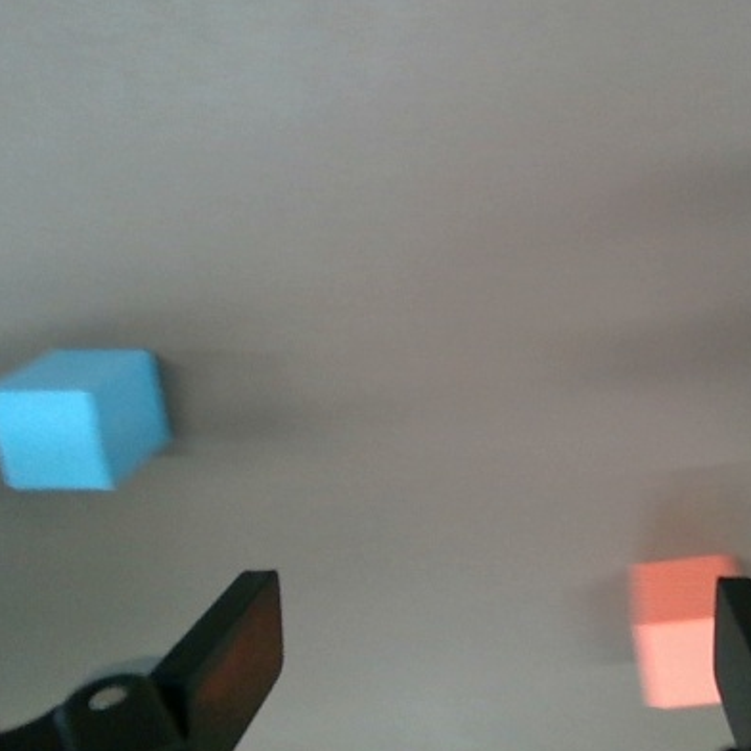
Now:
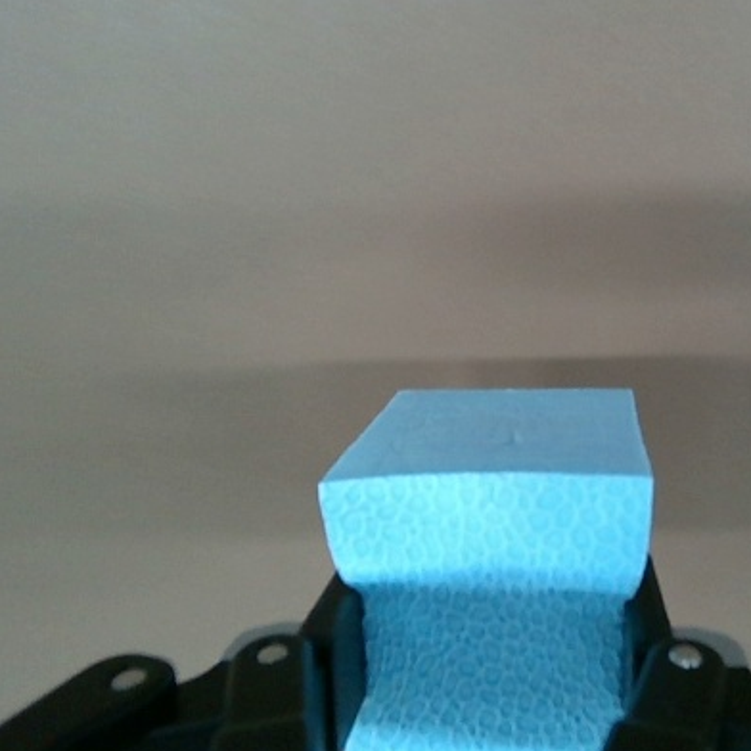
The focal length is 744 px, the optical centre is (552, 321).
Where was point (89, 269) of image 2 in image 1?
[367, 249]
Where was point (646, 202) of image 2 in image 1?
[672, 167]
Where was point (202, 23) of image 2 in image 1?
[417, 106]
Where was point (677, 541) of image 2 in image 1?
[720, 369]
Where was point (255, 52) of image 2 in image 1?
[447, 117]
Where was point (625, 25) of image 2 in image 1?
[647, 70]
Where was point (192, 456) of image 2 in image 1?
[430, 350]
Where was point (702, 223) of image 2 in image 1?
[706, 174]
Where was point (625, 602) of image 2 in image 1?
on the gripper
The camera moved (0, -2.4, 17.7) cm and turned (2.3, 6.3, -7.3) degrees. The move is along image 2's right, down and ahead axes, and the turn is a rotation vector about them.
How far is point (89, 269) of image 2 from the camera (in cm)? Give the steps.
In image 1: (367, 249)
Lens distortion: small
With the camera's turn undone = (367, 249) rotated by (-2.3, -6.3, 7.3) degrees = (288, 248)
Shift in x = 288 − 89 = 199 px
Pixels from centre = 288 − 552 = -264 px
Depth = (focal length × move right − pixels from centre × move ahead) / shift = (744 × 0 − (-264) × 17.7) / 199 = (0 − (-4672.8)) / 199 = 4672.8 / 199 = 23.5 cm
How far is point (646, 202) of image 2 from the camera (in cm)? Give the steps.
In image 1: (672, 167)
Lens distortion: small
With the camera's turn undone = (672, 167) rotated by (-2.3, -6.3, 7.3) degrees = (605, 211)
Shift in x = 605 − 646 = -41 px
Pixels from centre = 605 − 552 = 53 px
Depth = (focal length × move right − pixels from centre × move ahead) / shift = (744 × 0 − 53 × 17.7) / (-41) = (0 − 938.1) / (-41) = -938.1 / (-41) = 22.9 cm
